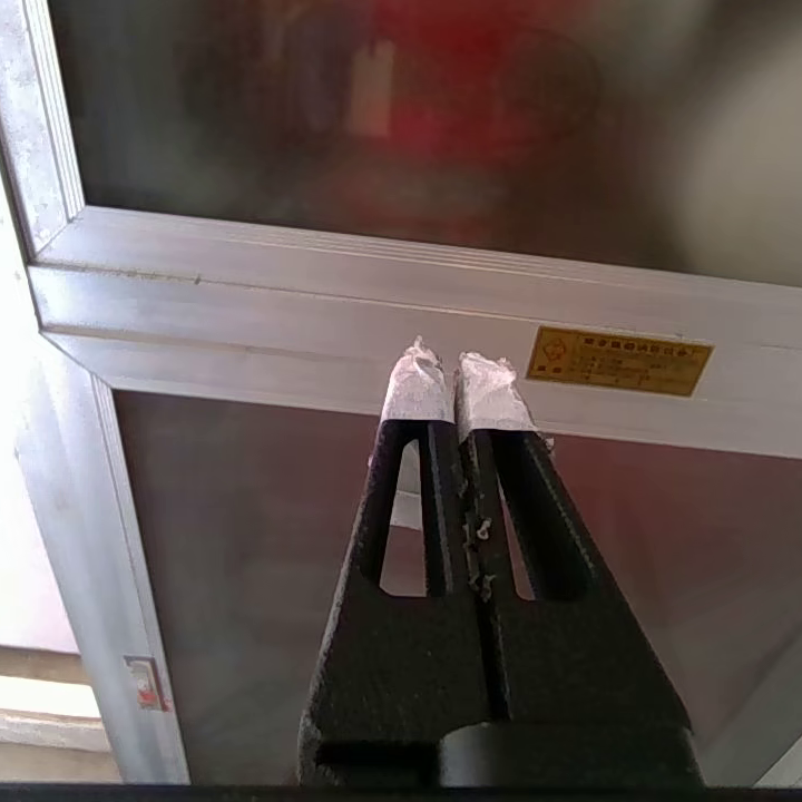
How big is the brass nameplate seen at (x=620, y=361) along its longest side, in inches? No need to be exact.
4 in
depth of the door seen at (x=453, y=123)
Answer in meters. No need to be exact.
0.32 m
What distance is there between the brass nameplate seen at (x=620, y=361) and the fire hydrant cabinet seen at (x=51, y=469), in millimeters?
348 mm
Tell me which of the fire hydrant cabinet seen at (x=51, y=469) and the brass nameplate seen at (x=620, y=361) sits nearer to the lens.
the brass nameplate
